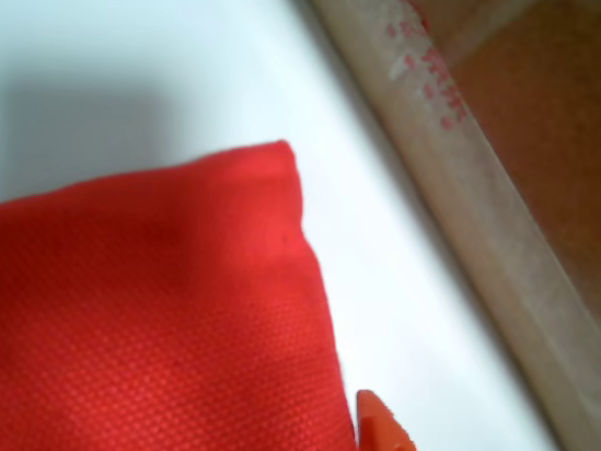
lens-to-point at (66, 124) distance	83 millimetres
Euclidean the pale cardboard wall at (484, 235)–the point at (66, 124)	93 millimetres
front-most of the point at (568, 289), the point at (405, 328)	The point at (568, 289)
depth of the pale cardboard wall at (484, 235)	82 millimetres
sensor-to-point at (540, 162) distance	58 millimetres
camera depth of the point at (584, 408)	82 millimetres
